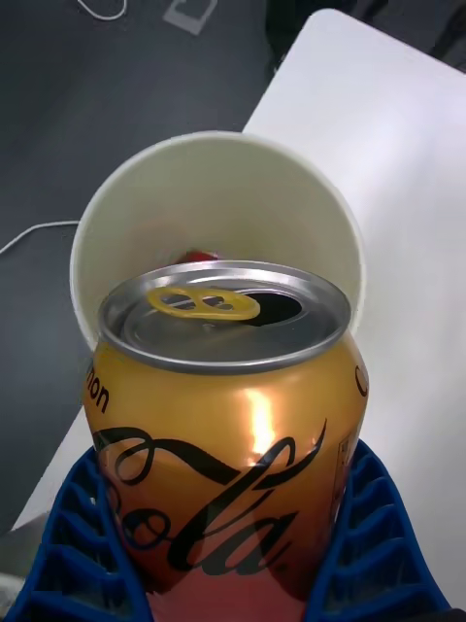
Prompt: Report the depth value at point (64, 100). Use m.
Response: 1.389 m

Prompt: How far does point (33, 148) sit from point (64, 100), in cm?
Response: 21.9 cm

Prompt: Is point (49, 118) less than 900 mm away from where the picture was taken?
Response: no

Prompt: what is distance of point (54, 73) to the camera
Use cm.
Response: 140.9 cm

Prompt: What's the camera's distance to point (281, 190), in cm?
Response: 31.9 cm

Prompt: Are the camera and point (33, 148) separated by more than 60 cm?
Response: yes

